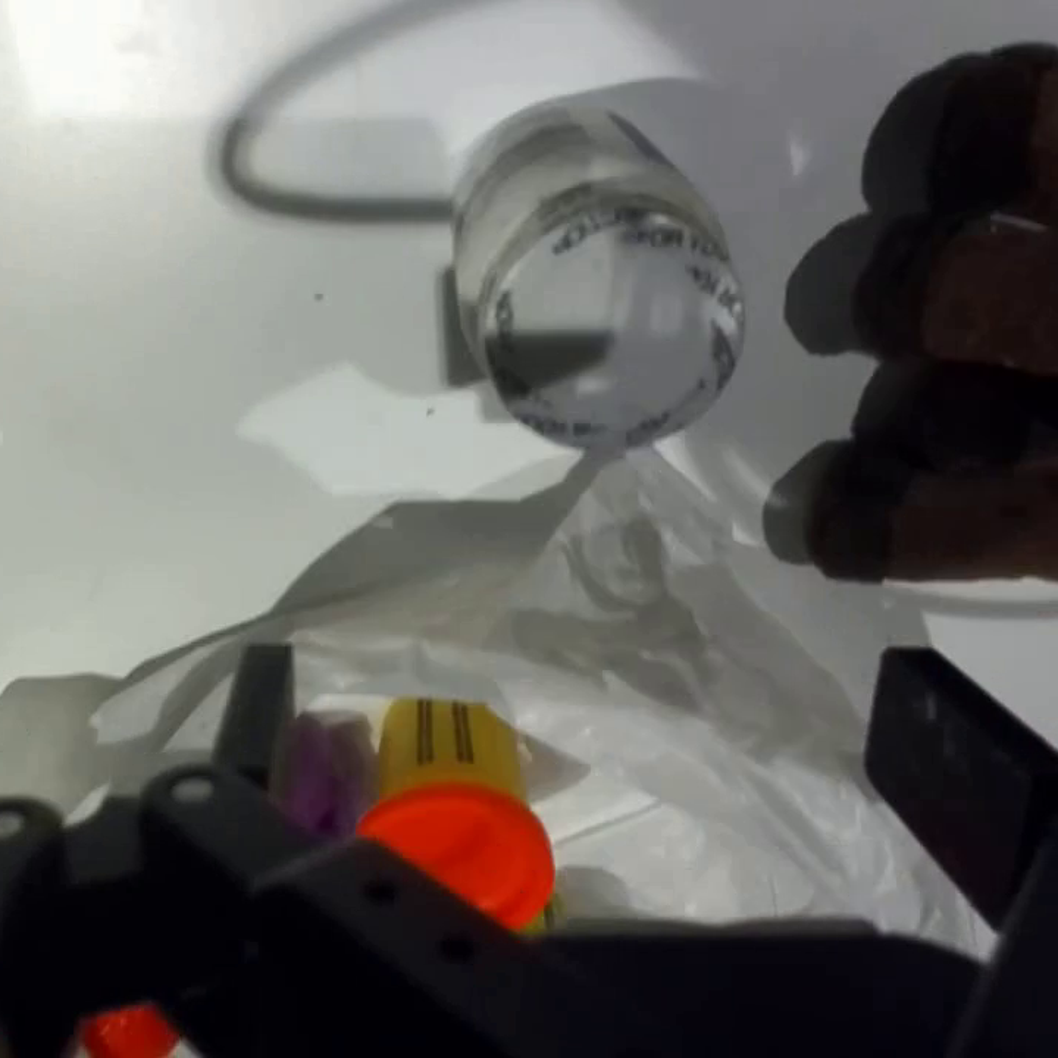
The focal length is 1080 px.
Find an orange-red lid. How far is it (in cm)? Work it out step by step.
Position in the image: (460, 828)
Opposite edges: (403, 794), (552, 888)
Size in pixels = sqrt((552 - 403)**2 + (888 - 794)**2) = 176 px
Actual size ~ 4.5 cm
Depth = focal length * actual size / size in pixels = 1080 * 4.5 / 176 = 27.6 cm
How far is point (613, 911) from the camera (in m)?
0.347
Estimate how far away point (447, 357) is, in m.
0.256
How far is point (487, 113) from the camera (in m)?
0.229
